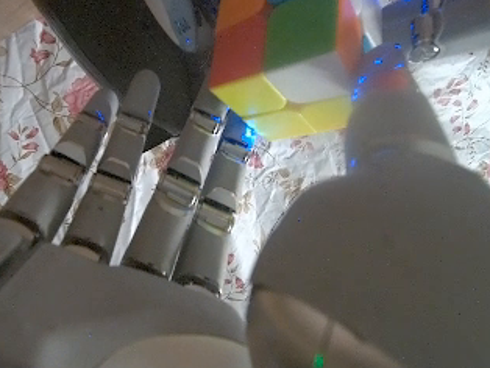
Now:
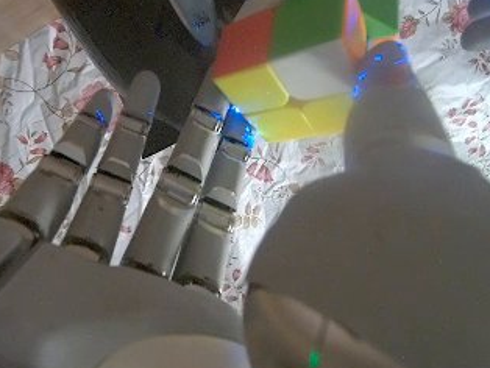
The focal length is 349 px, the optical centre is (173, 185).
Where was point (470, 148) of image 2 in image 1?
[455, 127]
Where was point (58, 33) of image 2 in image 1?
[44, 27]
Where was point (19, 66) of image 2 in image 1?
[7, 61]
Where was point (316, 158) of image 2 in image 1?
[304, 142]
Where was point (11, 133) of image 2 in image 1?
[2, 129]
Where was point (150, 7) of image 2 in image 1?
[132, 16]
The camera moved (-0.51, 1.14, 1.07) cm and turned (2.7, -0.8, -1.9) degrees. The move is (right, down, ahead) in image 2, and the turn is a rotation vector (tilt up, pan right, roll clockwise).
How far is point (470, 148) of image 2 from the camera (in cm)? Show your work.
In image 1: (455, 127)
Lens distortion: small
Without the rotation = (455, 127) rotated by (-2.7, 0.8, 1.9) degrees = (463, 153)
Disparity in x = 463 - 470 = -7 px, too small to triangulate
Depth: about 69.6 cm
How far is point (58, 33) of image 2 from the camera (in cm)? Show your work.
In image 1: (44, 27)
Lens distortion: small, but non-square pixels can throw off triangulation
Depth: about 54.7 cm
